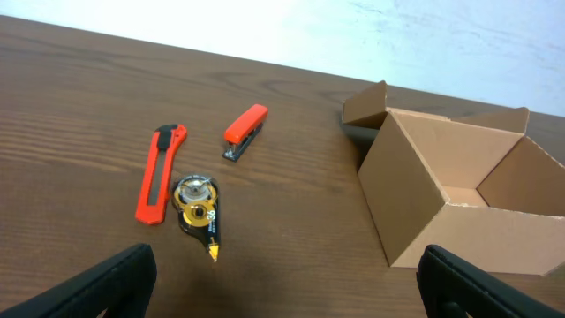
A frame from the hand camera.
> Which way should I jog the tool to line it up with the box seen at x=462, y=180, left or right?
Right.
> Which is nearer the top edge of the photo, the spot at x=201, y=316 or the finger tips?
The finger tips.
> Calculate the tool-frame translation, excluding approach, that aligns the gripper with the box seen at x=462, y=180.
24.4 cm right, then 12.5 cm down.
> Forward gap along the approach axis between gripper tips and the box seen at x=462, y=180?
26.8 cm.
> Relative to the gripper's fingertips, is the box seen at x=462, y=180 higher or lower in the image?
Higher.
